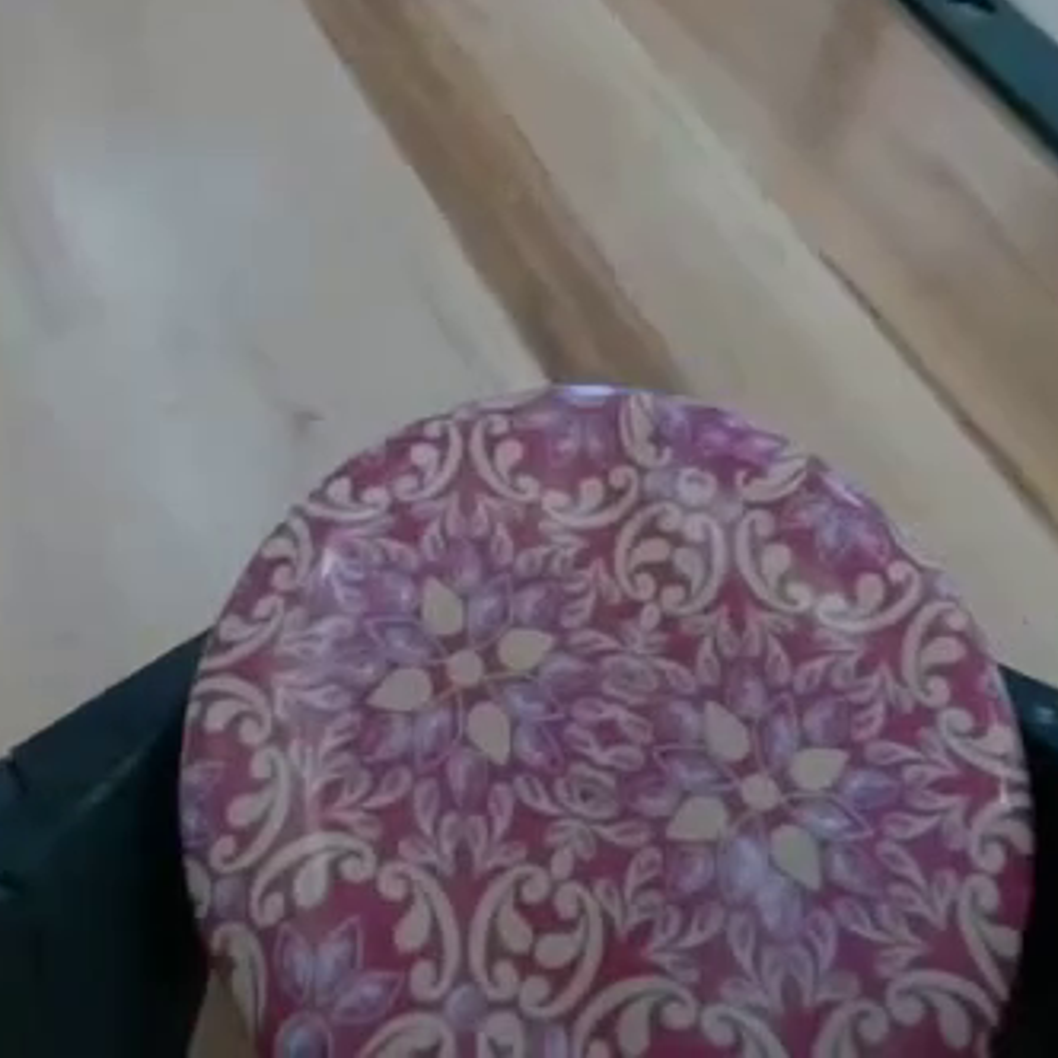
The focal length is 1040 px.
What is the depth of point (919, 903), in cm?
6.9
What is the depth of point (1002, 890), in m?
0.069
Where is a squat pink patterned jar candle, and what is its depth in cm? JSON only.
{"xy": [607, 782], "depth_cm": 7.2}
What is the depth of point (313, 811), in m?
0.071
